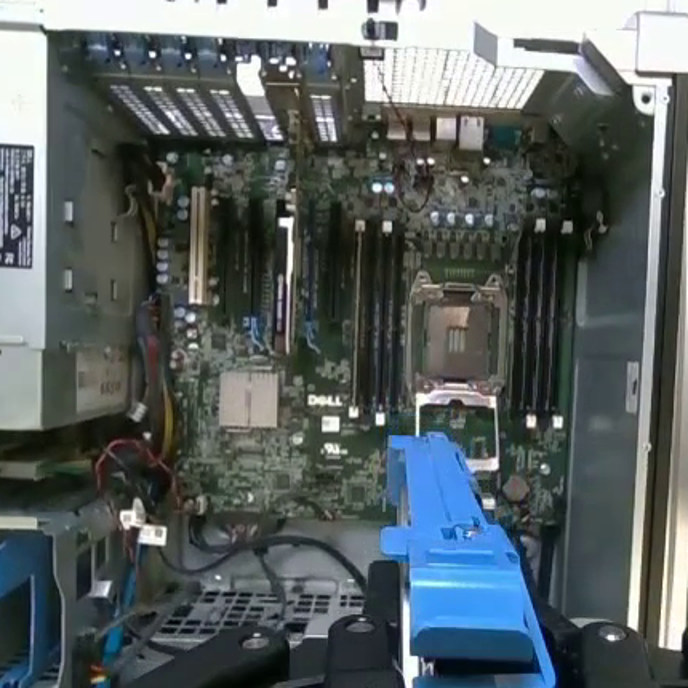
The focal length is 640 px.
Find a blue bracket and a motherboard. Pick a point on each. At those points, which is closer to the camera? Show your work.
Blue bracket: pixel (472, 608), depth ~ 11.3 cm
Motherboard: pixel (365, 295), depth ~ 49.2 cm
Depths: 11.3 < 49.2
Closer: blue bracket
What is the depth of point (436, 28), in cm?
34.0
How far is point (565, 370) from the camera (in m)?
0.498
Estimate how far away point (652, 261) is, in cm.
36.0
